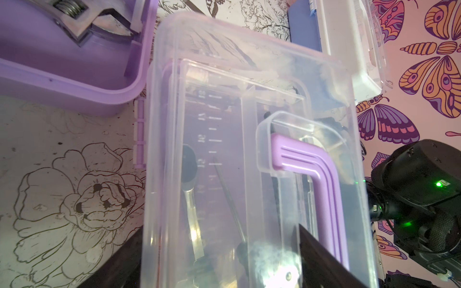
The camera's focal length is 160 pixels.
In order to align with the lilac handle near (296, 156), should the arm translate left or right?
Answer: For the lilac handle near (296, 156), it's right.
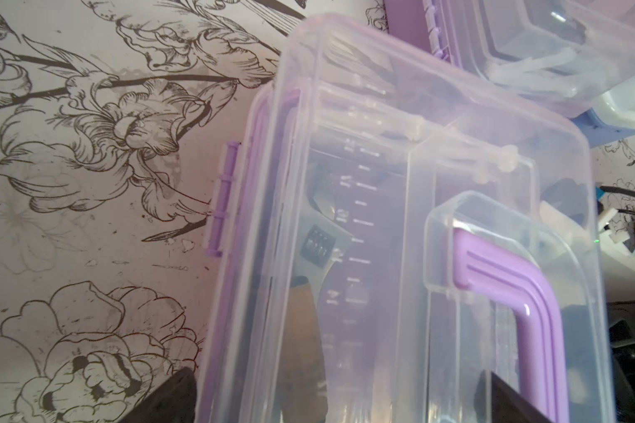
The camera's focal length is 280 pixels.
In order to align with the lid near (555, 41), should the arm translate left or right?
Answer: For the lid near (555, 41), it's right.
